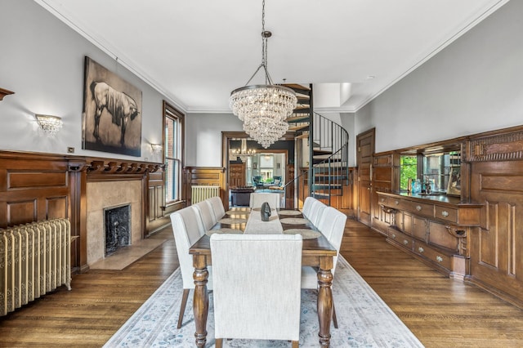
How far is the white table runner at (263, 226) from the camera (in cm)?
259.2
